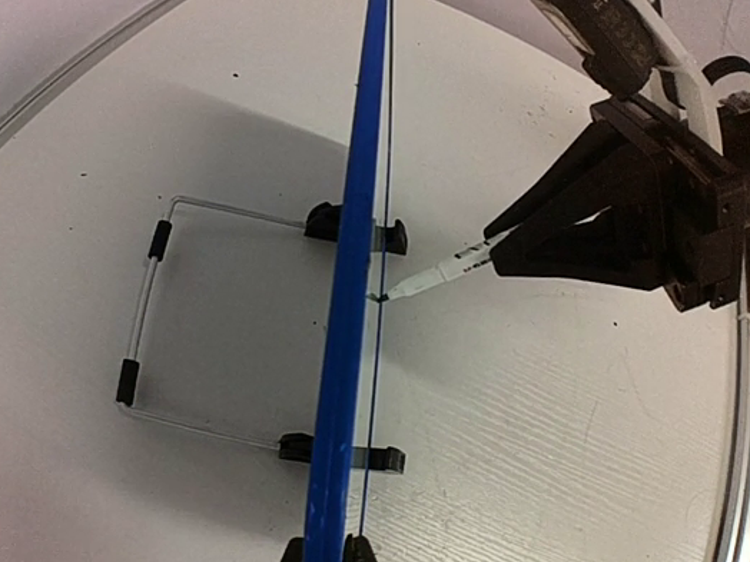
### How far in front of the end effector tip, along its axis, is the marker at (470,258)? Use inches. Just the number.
5.6

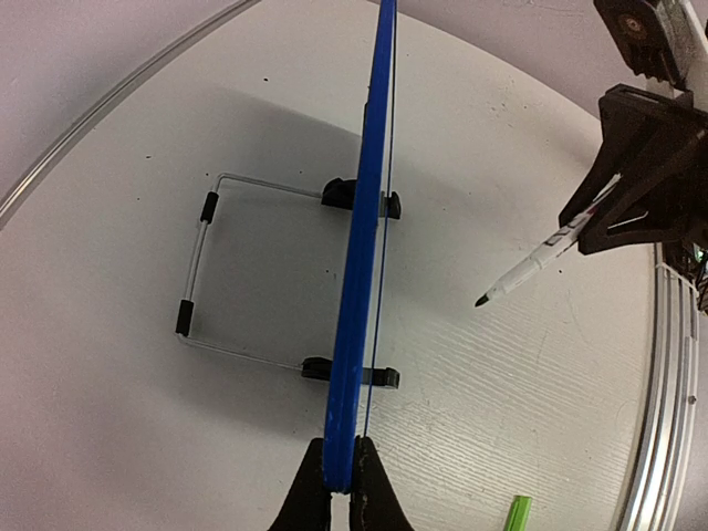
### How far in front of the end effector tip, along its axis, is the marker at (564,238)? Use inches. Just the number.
3.4

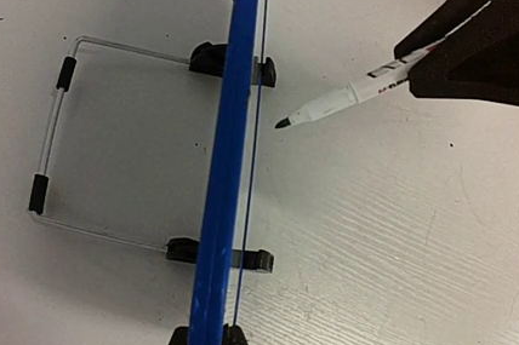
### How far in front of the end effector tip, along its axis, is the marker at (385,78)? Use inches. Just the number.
3.5

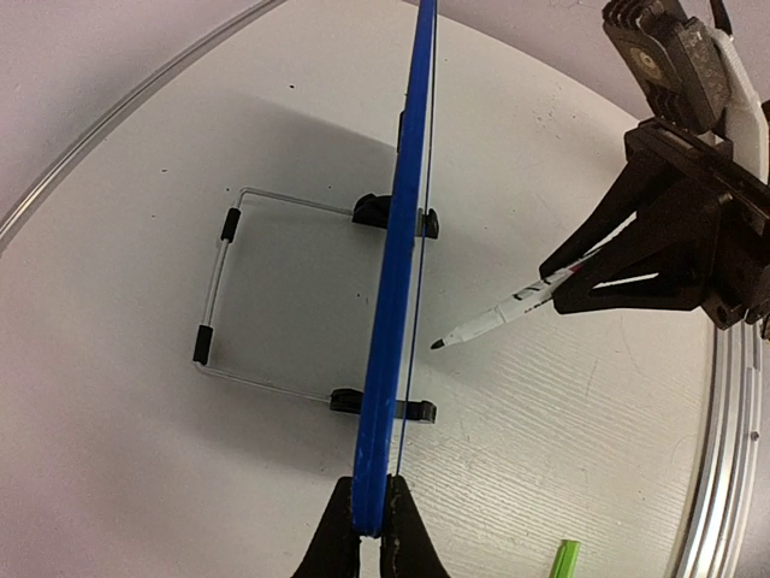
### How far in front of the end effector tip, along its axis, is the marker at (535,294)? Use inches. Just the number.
3.5

